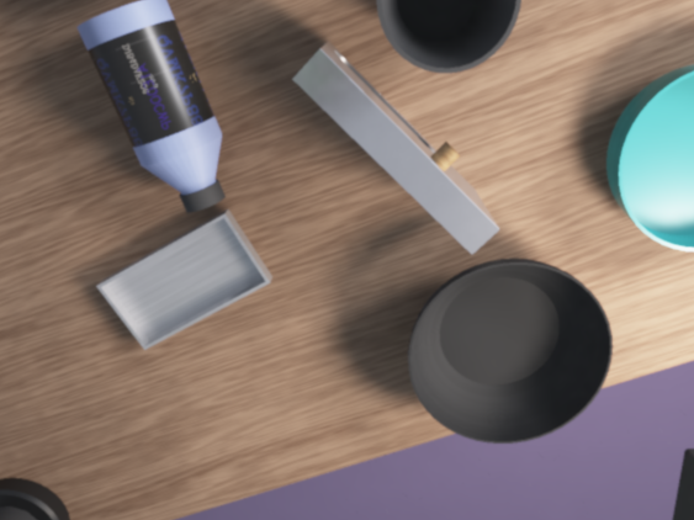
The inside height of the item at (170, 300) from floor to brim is 1 cm.
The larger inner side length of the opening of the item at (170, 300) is 12 cm.
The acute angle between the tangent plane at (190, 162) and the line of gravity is 52°.
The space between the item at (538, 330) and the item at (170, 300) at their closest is 12 cm.
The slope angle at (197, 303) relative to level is 1°.
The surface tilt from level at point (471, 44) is 81°.
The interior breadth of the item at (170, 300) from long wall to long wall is 6 cm.
